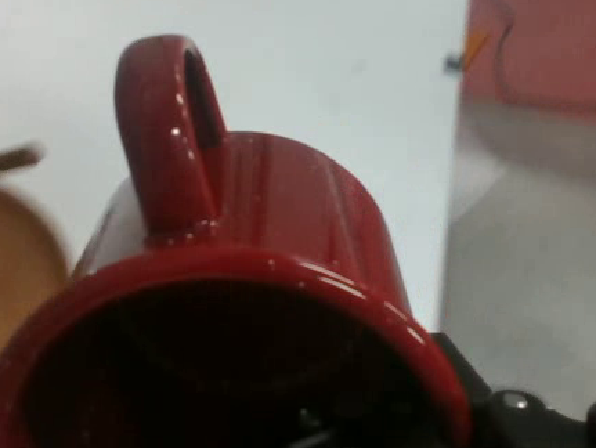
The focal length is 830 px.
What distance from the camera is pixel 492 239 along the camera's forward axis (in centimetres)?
128.8

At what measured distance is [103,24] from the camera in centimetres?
57.8

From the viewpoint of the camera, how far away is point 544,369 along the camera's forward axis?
3.965 ft

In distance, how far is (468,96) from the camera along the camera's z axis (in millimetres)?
1392

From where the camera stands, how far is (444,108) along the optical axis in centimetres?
61.3

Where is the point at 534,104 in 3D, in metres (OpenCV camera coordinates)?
(0.392, -0.199, 1.390)

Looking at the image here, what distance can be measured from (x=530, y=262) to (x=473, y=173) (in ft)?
0.545

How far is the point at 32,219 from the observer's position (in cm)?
48.5

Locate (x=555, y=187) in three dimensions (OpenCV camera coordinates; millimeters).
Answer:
(416, -59, 1357)

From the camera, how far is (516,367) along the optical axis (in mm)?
1200

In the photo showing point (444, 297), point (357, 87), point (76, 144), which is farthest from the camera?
point (444, 297)

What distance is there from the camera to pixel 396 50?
2.056ft

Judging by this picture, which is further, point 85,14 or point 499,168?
point 499,168

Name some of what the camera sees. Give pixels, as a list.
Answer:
- red mug (255, 284)

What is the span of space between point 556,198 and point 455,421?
4.187 feet

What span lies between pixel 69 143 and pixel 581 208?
1014mm

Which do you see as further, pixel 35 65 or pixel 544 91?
pixel 544 91

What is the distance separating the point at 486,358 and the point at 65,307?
112.5cm
